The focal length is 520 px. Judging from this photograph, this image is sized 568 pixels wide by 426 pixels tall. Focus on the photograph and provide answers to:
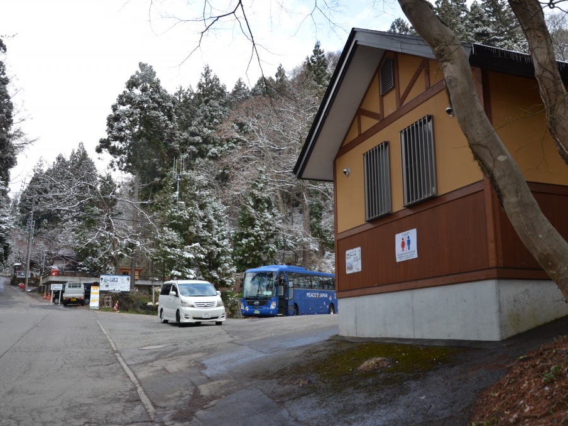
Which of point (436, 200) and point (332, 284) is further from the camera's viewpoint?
point (332, 284)

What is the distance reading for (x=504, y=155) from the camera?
4.78m

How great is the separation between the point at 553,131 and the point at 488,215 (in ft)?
12.8

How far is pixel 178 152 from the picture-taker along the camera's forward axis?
180 ft

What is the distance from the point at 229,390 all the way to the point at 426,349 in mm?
3415

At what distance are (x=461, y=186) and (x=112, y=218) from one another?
37638 mm

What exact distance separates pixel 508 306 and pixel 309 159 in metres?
7.60

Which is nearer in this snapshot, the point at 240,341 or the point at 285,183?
the point at 240,341

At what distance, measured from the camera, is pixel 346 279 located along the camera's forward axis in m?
13.3

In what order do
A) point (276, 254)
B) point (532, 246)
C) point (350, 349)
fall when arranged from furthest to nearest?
point (276, 254), point (350, 349), point (532, 246)

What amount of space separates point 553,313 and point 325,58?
42.6 meters

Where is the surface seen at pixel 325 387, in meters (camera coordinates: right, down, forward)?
(0.62, 2.64, 7.82)

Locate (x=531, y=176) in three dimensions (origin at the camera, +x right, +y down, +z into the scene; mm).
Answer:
(4405, -644, 9150)

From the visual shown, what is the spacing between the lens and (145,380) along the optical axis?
10.2 m

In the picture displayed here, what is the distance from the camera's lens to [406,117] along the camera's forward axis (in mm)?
11248

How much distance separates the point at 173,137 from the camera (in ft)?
182

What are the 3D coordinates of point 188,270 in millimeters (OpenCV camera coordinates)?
(-7395, 4436, 40060)

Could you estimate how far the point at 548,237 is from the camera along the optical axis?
4.52m

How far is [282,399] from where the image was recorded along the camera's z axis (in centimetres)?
763

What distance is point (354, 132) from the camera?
13.6 meters

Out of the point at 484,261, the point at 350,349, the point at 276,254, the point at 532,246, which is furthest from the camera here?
the point at 276,254

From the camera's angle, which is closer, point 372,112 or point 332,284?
point 372,112

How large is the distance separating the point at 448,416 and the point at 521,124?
6.00m
